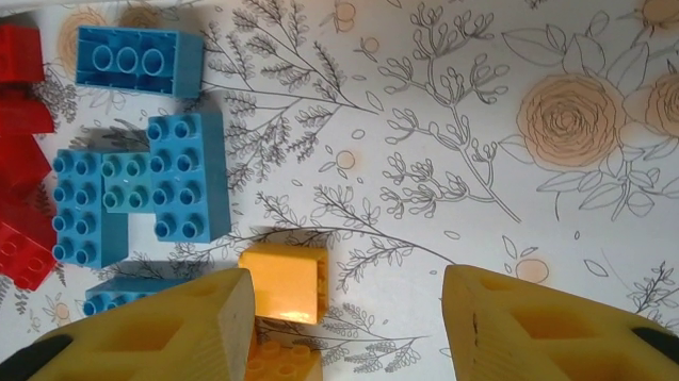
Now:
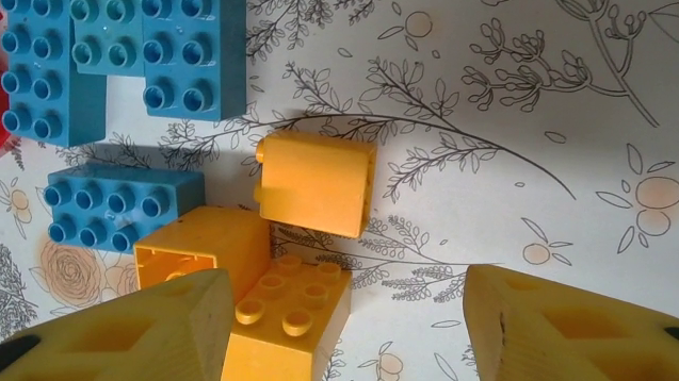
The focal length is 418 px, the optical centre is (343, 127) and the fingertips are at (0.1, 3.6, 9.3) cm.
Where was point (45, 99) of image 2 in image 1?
[84, 234]
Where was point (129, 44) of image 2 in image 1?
[143, 190]
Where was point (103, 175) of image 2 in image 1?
[127, 287]
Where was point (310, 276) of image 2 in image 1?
[285, 358]
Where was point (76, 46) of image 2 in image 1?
[105, 195]
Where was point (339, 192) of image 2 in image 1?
[299, 288]
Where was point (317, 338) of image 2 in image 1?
out of view
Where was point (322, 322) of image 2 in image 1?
out of view
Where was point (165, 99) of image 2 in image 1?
[169, 230]
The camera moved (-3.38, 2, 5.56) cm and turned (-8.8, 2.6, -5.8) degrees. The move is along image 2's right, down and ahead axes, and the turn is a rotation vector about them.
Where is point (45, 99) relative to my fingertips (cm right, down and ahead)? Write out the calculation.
Match in image 1: (84, 234)
Lens distortion: too large to triangulate
Estimated depth ≈ 16.1 cm
Right of the camera ≈ -11.7 cm
Down from the camera ≈ -1.1 cm
Offset = (right, down, depth) - fingertips = (-11.7, -1.1, 16.1) - (0.1, 3.6, 9.3) = (-11.8, -4.7, 6.8) cm
Between the fingers? no
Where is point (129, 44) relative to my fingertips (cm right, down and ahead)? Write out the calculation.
Match in image 1: (143, 190)
Lens distortion: small
With the camera's turn undone = (143, 190) rotated by (8.8, -2.6, 5.8) degrees = (119, 104)
Shift in y = 104 - 44 = 60 px
Pixels from centre = 104 - 127 = -23 px
Depth = (focal length · move down - pixels from centre · move ahead) / shift = (418 · 2 - (-23) · 5.56) / 60 = (836 - (-127.88)) / 60 = 963.88 / 60 = 16.1 cm
Right of the camera = (x - centre x) · depth / focal length = (129 - 343) · 16.1 / 418 = -8.2 cm
Down from the camera = (y - centre y) · depth / focal length = (44 - 127) · 16.1 / 418 = -3.2 cm
Offset = (right, down, depth) - fingertips = (-8.2, -3.2, 16.1) - (0.1, 3.6, 9.3) = (-8.3, -6.8, 6.8) cm
Between the fingers? no
